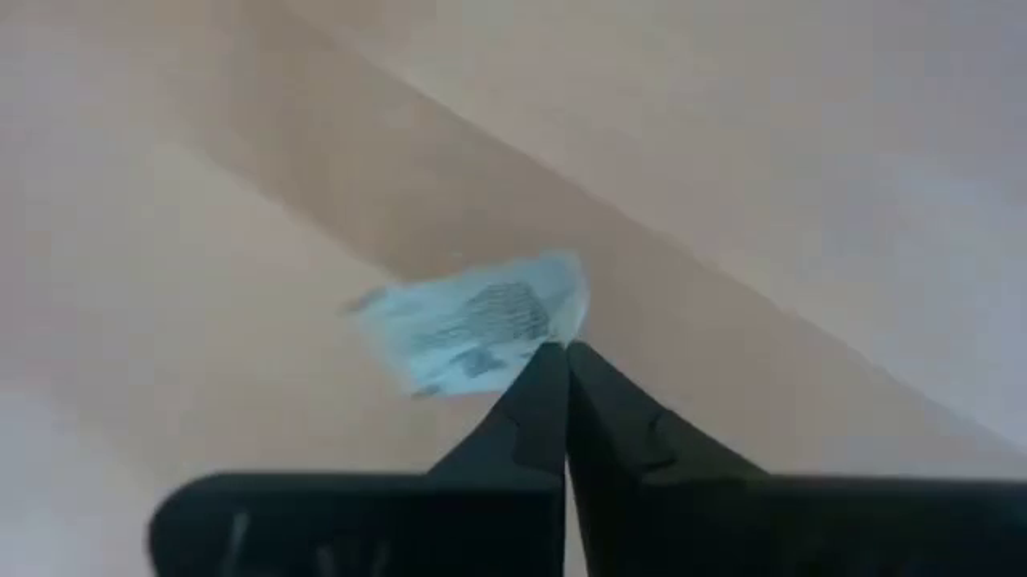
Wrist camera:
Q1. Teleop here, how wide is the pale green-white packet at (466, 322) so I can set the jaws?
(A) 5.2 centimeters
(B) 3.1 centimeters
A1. (B) 3.1 centimeters

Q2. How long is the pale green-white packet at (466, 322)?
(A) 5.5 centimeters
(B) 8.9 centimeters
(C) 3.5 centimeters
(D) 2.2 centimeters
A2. (A) 5.5 centimeters

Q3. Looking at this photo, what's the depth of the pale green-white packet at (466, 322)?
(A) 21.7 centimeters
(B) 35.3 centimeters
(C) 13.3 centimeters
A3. (C) 13.3 centimeters

